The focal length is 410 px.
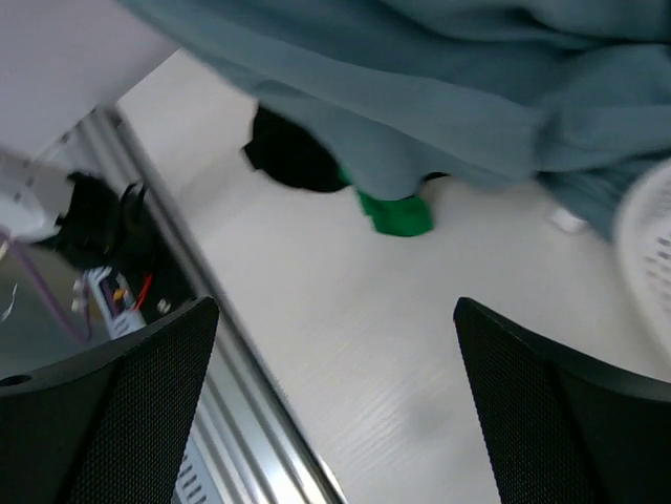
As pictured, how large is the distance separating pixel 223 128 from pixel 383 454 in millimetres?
452

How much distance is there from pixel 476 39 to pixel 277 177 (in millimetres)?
264

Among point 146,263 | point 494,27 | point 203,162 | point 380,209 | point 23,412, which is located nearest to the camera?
point 23,412

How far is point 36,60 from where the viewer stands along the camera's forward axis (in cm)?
57.3

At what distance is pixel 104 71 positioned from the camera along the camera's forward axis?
63.7 centimetres

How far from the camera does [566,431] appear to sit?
7.6 cm

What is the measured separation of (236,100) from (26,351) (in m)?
0.436

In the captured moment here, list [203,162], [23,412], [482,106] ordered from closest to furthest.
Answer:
[23,412] < [482,106] < [203,162]

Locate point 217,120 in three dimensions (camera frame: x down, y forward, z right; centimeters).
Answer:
(-19.0, 57.5, -17.3)

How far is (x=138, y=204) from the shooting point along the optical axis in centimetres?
52.2

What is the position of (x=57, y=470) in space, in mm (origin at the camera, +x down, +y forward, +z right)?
(37, 69, -48)

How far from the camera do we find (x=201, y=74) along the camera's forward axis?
61.9cm

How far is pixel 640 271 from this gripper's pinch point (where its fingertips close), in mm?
235

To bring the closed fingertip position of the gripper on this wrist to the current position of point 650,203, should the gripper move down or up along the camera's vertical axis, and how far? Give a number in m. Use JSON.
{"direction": "up", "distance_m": 0.055}

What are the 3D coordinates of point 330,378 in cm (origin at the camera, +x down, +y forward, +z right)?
(12.1, 40.3, -0.9)

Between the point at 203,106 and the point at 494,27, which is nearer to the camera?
the point at 494,27

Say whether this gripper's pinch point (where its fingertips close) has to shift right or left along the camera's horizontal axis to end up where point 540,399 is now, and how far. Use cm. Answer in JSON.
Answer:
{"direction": "right", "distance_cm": 4.4}

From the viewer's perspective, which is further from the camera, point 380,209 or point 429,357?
point 380,209

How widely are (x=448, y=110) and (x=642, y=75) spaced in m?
0.205

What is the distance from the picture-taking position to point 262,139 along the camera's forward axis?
0.512 meters

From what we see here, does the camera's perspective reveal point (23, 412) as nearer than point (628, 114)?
Yes

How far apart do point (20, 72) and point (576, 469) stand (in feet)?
2.502

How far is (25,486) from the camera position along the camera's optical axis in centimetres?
6.5

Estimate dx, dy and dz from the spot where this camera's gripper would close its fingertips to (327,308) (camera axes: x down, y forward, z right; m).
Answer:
(0.038, 0.280, -0.012)

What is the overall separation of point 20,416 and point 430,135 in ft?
0.897

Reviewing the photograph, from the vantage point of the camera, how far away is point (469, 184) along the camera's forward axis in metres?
0.426

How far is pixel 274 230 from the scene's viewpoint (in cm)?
48.2
